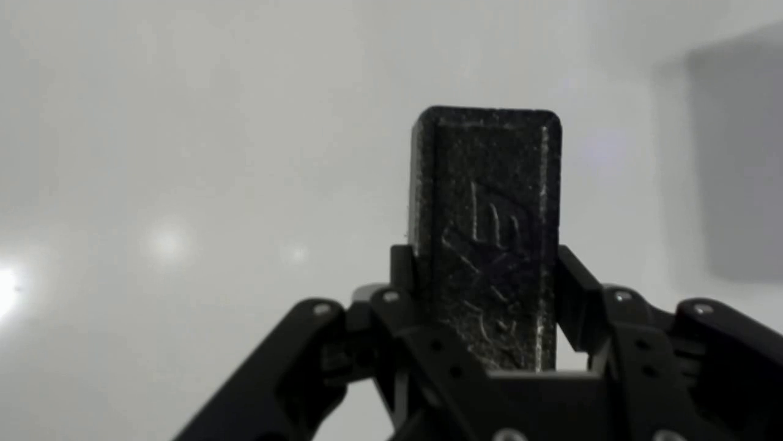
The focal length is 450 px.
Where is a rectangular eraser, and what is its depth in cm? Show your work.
Location: (490, 229)
Opposite edges: (408, 237), (558, 240)
Span in the image = sqrt((558 - 408)**2 + (240 - 237)**2) = 150 px
Real span ~ 5.0 cm
Distance = focal length * real span / span in the image = 450 * 5.0 / 150 = 15.0 cm
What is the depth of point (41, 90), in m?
0.297
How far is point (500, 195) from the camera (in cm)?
15.2
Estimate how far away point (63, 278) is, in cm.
31.7
